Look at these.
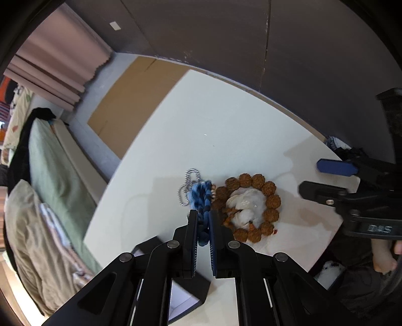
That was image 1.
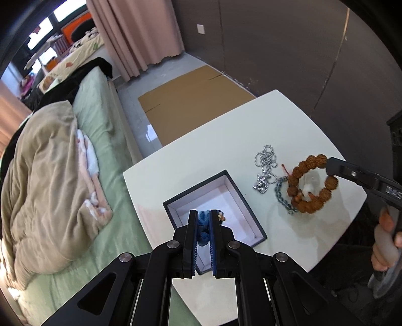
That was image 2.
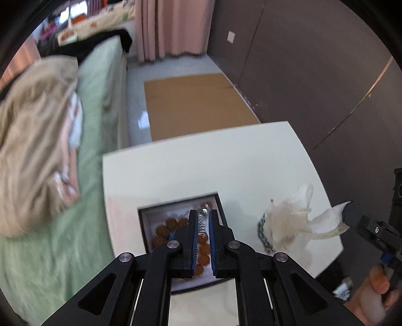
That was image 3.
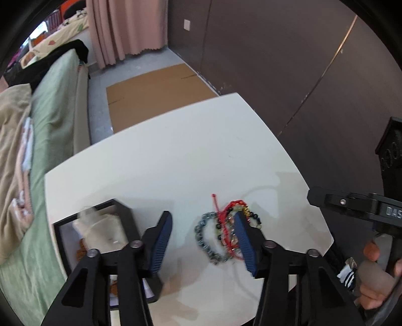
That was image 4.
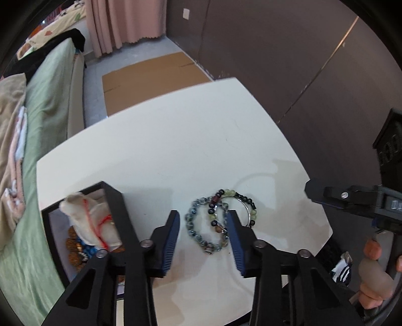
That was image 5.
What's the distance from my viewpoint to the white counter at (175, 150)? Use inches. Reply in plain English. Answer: The camera sees the white counter at (175, 150) at a depth of 8.4 in.
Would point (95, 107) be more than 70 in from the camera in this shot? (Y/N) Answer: N
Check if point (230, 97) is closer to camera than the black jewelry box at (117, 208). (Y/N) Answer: N
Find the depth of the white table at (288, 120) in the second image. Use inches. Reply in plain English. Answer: Judging by eye, the white table at (288, 120) in the second image is 12.2 in from the camera.
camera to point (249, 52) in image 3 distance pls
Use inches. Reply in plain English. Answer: In camera coordinates, point (249, 52) in image 3 has a depth of 30.8 in.
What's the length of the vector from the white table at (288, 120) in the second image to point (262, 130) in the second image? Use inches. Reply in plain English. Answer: The distance separating the white table at (288, 120) in the second image and point (262, 130) in the second image is roughly 3.1 in.
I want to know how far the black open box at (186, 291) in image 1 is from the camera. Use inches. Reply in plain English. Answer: Measured from the camera, the black open box at (186, 291) in image 1 is 6.0 in away.
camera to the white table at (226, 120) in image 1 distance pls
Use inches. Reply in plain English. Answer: From the lens, the white table at (226, 120) in image 1 is about 8.9 in away.
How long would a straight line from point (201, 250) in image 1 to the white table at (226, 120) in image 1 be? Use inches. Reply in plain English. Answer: The direct distance between point (201, 250) in image 1 and the white table at (226, 120) in image 1 works out to 8.0 in.
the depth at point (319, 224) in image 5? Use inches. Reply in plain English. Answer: In camera coordinates, point (319, 224) in image 5 has a depth of 7.9 in.
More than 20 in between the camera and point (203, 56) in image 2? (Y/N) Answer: Y
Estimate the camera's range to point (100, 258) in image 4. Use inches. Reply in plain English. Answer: From the lens, point (100, 258) in image 4 is about 2.5 in away.
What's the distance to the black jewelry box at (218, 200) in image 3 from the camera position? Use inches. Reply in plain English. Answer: The z-distance from the camera to the black jewelry box at (218, 200) in image 3 is 7.8 in.
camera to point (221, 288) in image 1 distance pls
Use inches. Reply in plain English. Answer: Relative to the camera, point (221, 288) in image 1 sits at a depth of 7.8 in.
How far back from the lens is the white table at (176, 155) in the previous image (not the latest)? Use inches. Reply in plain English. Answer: Seen from the camera, the white table at (176, 155) in the previous image (not the latest) lies at a depth of 9.3 in.
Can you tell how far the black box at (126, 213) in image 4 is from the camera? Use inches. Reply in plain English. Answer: The z-distance from the camera to the black box at (126, 213) in image 4 is 6.5 in.
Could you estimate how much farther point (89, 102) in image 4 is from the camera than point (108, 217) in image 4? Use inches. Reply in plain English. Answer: Subtracting the depth of point (108, 217) in image 4 from that of point (89, 102) in image 4 gives 27.8 in.
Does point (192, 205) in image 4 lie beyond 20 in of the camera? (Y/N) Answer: N
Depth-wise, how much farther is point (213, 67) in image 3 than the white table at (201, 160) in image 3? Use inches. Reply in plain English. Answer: Behind the white table at (201, 160) in image 3, at a greater camera distance, sits point (213, 67) in image 3, by 37.0 in.
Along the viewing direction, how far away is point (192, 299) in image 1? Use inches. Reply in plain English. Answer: From where the picture was taken, point (192, 299) in image 1 is about 7.5 in away.
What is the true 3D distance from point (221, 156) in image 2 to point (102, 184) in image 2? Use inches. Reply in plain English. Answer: distance from point (221, 156) in image 2 to point (102, 184) in image 2 is roughly 11.5 in
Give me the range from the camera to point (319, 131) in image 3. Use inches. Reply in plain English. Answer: The camera sees point (319, 131) in image 3 at a depth of 21.8 in.
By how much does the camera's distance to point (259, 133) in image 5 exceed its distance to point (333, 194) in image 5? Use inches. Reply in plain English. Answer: The front-to-back separation from point (333, 194) in image 5 back to point (259, 133) in image 5 is 5.8 in.
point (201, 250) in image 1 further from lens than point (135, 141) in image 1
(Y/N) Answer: N
